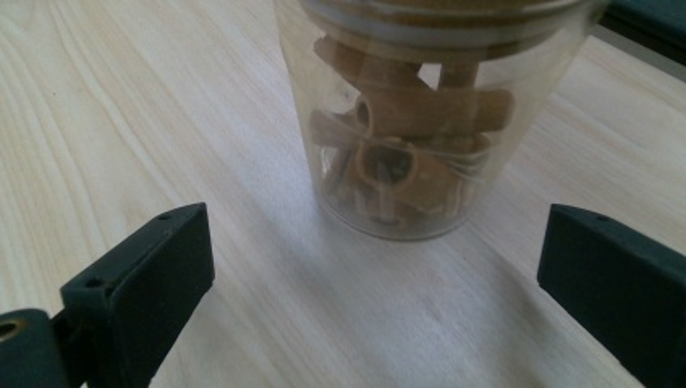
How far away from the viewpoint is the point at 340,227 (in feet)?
0.386

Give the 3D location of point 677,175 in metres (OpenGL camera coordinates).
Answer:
(0.117, 0.007, -0.122)

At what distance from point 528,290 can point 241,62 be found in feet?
0.480

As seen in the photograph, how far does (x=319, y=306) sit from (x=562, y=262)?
6.5 cm

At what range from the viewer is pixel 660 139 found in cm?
12.9

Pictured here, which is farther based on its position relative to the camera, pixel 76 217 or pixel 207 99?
pixel 207 99

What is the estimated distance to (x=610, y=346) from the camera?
69 millimetres

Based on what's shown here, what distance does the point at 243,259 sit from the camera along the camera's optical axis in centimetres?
11.3

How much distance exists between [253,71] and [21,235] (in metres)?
0.106

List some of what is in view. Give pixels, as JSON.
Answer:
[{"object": "clear jar", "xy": [408, 122]}]

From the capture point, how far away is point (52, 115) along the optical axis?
148mm

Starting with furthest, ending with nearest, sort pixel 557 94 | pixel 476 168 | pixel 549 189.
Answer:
pixel 557 94 → pixel 549 189 → pixel 476 168

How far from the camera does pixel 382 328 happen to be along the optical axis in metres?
0.101

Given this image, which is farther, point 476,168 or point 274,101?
point 274,101

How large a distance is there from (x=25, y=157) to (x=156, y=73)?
6.1cm

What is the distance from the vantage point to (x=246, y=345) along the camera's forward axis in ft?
0.330

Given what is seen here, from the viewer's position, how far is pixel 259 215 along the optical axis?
0.121m

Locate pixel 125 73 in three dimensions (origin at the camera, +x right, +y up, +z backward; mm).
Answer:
(-99, 56, -160)
